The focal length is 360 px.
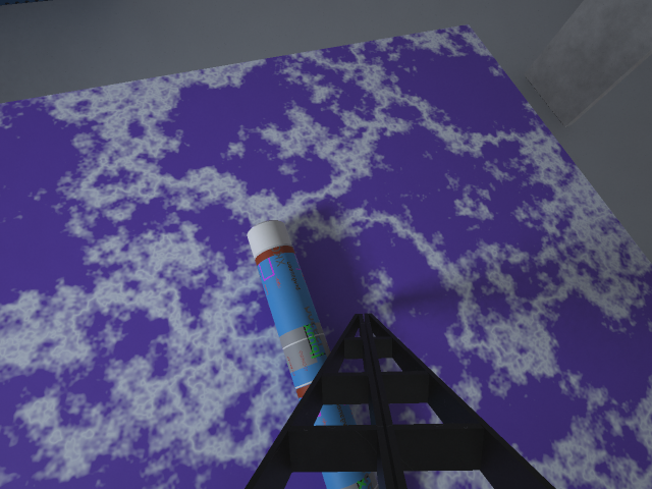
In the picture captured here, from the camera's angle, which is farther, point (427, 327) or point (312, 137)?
point (312, 137)

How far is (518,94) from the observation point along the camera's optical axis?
0.799 ft

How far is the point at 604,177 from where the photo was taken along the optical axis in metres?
1.23

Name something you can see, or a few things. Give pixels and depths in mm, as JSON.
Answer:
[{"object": "marker", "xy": [300, 331], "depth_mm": 140}]

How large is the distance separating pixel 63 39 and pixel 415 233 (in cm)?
139.5

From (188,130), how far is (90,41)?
1.27m

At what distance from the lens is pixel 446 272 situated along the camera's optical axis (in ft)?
0.59

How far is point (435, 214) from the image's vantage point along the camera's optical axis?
0.636ft

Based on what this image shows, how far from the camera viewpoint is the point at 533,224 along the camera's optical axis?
7.94 inches

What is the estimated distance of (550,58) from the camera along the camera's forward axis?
126.3 cm

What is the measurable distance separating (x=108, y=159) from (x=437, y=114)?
0.19m

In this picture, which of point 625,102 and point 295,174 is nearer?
point 295,174

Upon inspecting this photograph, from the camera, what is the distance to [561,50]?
1220mm

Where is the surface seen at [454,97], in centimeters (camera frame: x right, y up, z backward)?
(8.4, 9.6, -23.2)

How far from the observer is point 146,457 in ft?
0.43

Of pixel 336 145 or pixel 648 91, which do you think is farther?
pixel 648 91

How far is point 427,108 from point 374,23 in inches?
53.78

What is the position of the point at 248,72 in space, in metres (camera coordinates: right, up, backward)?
(-0.047, 0.103, -0.212)
